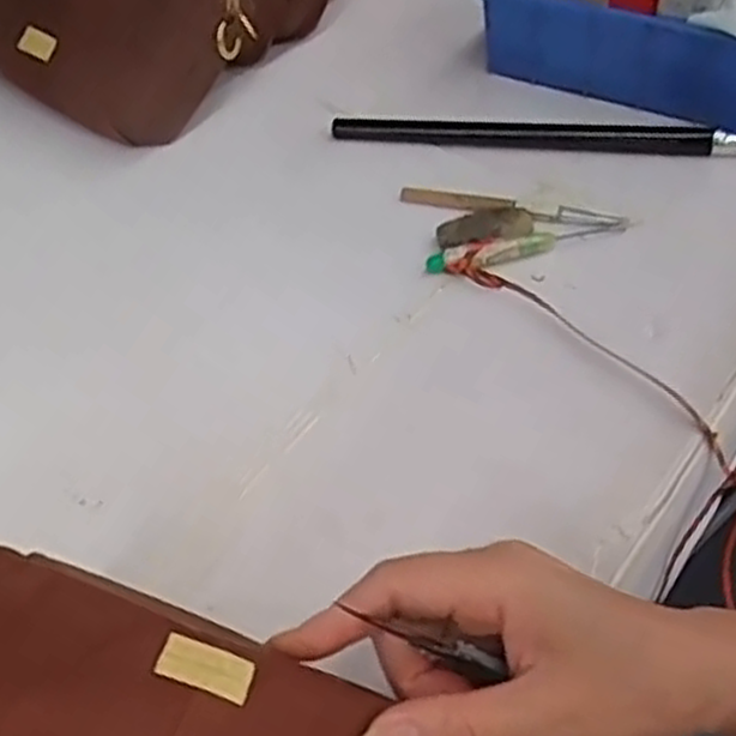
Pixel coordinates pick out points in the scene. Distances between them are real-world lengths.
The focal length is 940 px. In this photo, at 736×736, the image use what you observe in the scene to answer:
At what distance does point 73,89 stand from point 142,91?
2.09 inches

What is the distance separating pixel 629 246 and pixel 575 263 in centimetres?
2.9

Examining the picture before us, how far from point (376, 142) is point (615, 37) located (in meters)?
0.159

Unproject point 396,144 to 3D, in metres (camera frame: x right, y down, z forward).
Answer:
(0.018, -0.140, 0.586)

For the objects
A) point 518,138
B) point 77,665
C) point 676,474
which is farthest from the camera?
point 518,138

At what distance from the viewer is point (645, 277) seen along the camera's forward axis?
1.555ft

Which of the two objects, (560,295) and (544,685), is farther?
(560,295)

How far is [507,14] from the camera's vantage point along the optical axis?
1.939ft

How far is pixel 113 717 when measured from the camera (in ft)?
0.864

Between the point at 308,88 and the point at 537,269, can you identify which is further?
the point at 308,88

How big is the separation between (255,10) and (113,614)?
0.477m

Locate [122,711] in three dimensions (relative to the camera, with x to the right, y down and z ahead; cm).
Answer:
(-6.8, 9.5, 26.5)

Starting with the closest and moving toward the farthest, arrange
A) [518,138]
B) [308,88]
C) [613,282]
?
1. [613,282]
2. [518,138]
3. [308,88]

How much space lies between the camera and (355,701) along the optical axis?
0.292 meters

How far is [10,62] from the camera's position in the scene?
63.0 centimetres

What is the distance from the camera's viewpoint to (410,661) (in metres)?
0.311

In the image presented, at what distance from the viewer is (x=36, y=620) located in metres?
0.279

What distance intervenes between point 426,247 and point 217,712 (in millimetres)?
310

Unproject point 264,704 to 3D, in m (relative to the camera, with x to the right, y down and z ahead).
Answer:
(-0.030, 0.099, 0.279)

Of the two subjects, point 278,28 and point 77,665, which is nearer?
point 77,665

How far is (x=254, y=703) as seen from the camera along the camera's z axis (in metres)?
0.279

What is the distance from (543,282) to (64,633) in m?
0.305

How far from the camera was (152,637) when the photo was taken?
0.934 ft
